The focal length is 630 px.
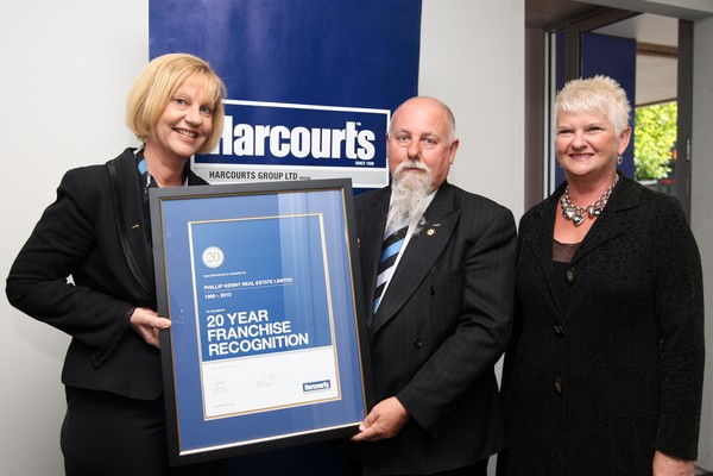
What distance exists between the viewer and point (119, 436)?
1.71 metres

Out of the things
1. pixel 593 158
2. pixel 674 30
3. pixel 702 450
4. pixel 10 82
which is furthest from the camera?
pixel 674 30

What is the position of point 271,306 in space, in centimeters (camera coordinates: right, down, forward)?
(-24, 19, 174)

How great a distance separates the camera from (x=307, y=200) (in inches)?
71.1

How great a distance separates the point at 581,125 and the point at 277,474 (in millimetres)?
1734

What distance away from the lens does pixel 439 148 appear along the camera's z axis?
6.72ft

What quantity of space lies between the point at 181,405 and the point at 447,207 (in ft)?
3.21

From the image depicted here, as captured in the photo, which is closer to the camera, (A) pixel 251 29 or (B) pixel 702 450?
(A) pixel 251 29

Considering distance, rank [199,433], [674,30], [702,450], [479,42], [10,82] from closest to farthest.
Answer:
[199,433], [10,82], [479,42], [702,450], [674,30]

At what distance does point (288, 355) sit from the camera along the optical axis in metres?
1.74

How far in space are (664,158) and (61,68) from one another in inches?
202

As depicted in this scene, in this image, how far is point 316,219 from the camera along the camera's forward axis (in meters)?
1.81

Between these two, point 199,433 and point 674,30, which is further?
point 674,30

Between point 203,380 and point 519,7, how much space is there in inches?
106

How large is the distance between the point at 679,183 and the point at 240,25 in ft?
10.8

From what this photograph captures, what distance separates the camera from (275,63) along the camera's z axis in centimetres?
250

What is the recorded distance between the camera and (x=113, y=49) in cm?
253

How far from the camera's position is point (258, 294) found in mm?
1727

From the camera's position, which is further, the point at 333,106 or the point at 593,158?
the point at 333,106

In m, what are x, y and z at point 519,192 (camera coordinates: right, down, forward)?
(0.89, -0.25, 3.43)

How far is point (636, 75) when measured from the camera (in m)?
6.56

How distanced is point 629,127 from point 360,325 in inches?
41.3

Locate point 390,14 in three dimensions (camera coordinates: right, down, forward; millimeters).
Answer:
(145, -955, 2684)
